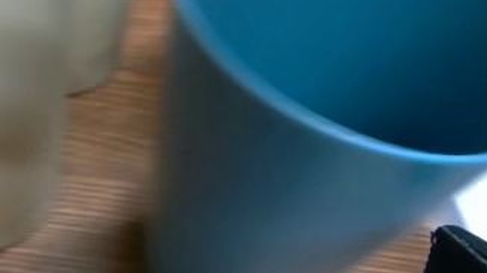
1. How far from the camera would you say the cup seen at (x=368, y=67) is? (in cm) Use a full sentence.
The distance between the lens and the cup seen at (x=368, y=67) is 16.6 centimeters.
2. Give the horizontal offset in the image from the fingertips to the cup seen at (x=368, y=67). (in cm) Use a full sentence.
I need to move sideways to line up with the cup seen at (x=368, y=67), and the move is 6.0 centimeters right.
